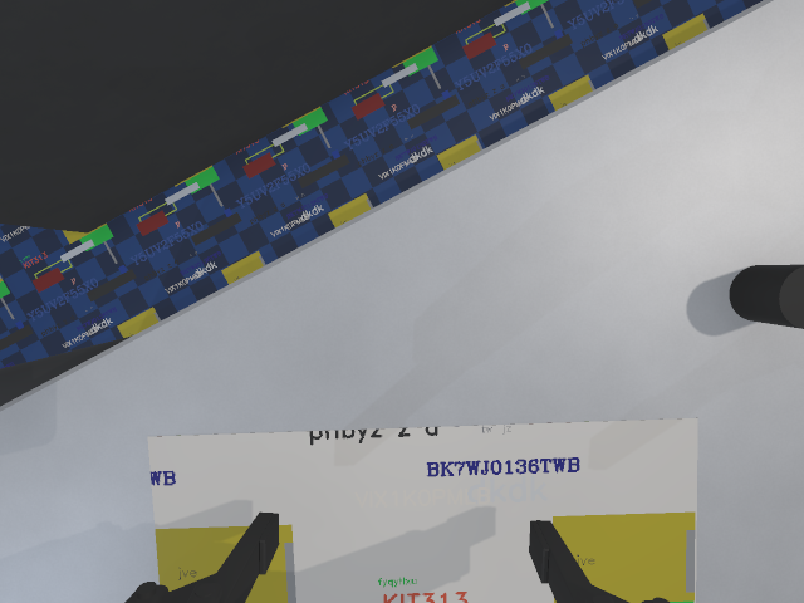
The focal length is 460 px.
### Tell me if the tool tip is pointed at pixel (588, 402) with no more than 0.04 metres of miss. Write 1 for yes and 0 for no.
0

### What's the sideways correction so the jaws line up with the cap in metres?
right 0.121 metres

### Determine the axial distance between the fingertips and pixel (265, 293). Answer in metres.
approx. 0.021 metres

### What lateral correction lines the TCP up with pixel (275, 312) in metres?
left 0.048 metres

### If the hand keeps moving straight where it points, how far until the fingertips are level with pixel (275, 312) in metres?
approx. 0.021 metres

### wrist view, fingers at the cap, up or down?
up

